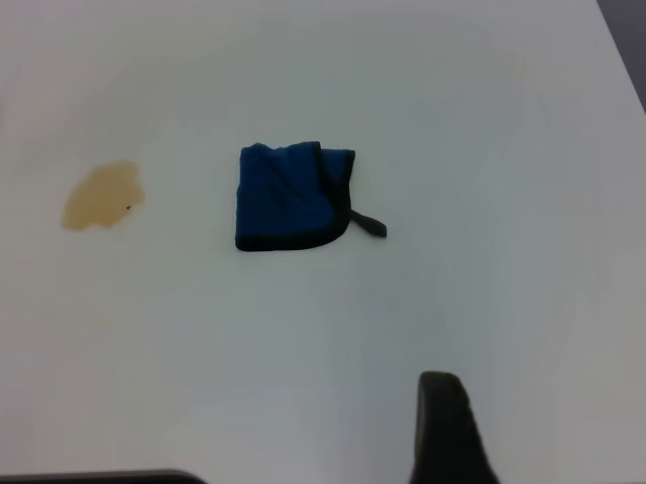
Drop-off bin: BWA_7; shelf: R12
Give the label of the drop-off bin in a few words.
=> Bin BWA_7
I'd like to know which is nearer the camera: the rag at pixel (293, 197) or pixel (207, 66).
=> rag at pixel (293, 197)
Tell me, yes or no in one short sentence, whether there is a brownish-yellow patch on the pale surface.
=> Yes, there is a brownish-yellow patch on the pale surface.
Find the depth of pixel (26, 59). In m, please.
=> 0.719
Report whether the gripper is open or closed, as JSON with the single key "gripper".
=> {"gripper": "open"}
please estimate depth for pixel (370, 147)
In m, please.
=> 0.617
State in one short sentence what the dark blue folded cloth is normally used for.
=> A cloth like this is normally used for wiping or drying things.
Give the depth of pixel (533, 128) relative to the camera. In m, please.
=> 0.619
